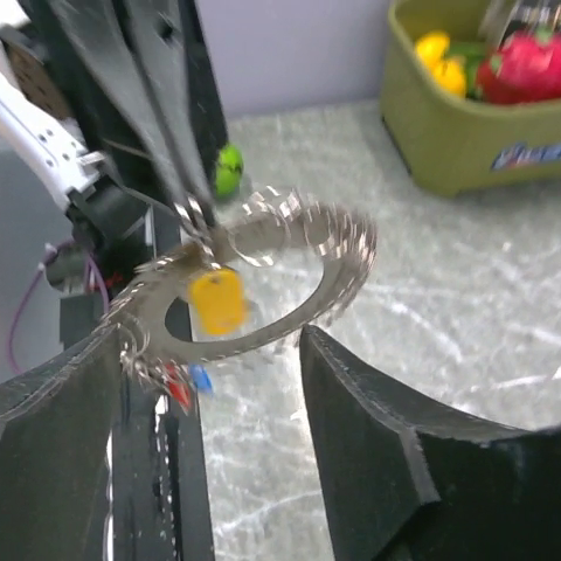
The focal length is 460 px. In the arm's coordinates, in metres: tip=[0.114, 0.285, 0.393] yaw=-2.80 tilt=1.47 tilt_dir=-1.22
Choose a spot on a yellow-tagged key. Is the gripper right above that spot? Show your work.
Yellow-tagged key: pixel (217, 295)
Spot straight below the gripper: (241, 505)
Gap right in the picture ~ 0.002 m
Gap up in the picture ~ 0.029 m
Picture right, in the arm's axes = (cos(yaw), sin(yaw)) = (cos(-2.80), sin(-2.80)) = (-0.942, -0.335)
Picture up, in the arm's axes = (-sin(yaw), cos(yaw)) = (0.335, -0.942)
Move = gap right * picture right + gap up * picture up = 0.002 * (-0.942, -0.335) + 0.029 * (0.335, -0.942) = (0.008, -0.028) m
Target = tip + move = (0.114, 0.285) + (0.008, -0.028) = (0.122, 0.257) m
Distance to move = sqrt(0.008**2 + (-0.028)**2) = 0.029 m
Lined up (within 0.02 m)? 0.029 >= 0.02, so no
